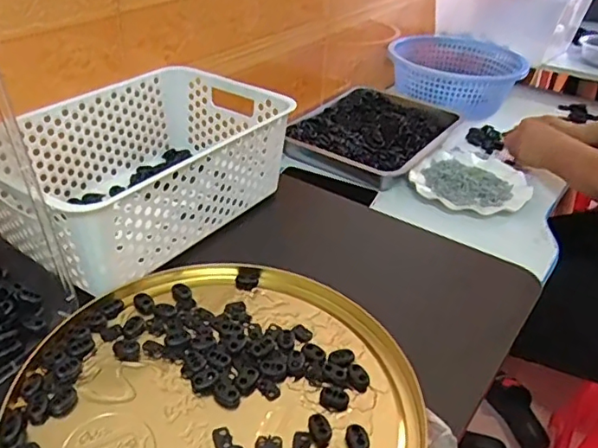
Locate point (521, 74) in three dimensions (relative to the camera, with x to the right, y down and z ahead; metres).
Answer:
(0.450, -0.303, 1.160)

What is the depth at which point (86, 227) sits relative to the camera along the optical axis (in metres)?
0.46

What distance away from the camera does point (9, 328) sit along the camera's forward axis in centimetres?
45.5

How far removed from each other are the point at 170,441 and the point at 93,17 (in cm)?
46.3

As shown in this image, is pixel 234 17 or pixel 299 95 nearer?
pixel 234 17

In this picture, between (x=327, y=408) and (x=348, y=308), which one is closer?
(x=327, y=408)

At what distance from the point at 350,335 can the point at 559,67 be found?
3.535ft

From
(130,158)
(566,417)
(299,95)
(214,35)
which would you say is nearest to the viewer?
(130,158)

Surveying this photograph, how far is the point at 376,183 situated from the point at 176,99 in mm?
346

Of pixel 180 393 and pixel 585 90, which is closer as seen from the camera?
pixel 180 393

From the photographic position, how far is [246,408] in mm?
416

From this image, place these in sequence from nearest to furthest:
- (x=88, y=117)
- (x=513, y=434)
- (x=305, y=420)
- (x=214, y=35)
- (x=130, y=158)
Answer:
(x=305, y=420) < (x=88, y=117) < (x=130, y=158) < (x=214, y=35) < (x=513, y=434)

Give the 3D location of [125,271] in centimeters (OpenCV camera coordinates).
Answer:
(-15.8, 4.3, 50.4)

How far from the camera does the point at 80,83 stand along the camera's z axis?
62.6 cm

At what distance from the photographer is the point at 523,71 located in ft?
3.79

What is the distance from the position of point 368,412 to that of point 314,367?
54mm

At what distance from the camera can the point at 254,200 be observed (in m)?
0.66

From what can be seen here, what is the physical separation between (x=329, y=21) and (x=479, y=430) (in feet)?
3.04

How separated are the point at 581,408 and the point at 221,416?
127.7 centimetres

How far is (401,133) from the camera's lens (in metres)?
1.04

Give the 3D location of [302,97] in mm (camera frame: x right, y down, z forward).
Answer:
(6, -242, 1072)

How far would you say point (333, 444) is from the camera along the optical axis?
0.39 meters

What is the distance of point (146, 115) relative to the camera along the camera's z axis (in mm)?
713
